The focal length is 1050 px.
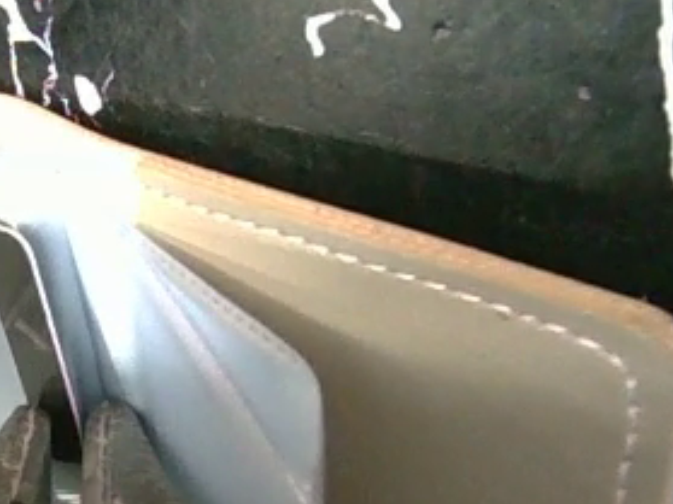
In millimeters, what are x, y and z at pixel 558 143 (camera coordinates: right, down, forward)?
(17, -9, 91)

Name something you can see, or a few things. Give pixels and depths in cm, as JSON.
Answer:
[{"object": "card holder", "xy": [473, 413], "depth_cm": 10.8}]

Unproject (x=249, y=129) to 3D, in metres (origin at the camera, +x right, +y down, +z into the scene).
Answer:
(-0.009, -0.013, 0.109)

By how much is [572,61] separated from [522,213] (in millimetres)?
15

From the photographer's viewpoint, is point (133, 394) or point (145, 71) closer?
point (145, 71)

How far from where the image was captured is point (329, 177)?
10.7cm

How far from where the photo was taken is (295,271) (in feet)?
0.368

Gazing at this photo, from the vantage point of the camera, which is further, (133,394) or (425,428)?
(133,394)

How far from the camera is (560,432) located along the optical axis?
0.337 ft

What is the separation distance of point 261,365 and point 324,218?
0.022 metres

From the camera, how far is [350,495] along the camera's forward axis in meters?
0.124

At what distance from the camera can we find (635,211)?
0.090 m

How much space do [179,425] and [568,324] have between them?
2.29 inches

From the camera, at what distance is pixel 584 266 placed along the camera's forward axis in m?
0.095

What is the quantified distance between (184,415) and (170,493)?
3.1 cm

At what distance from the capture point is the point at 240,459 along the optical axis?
0.431 feet

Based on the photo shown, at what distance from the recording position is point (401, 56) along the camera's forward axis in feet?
0.312
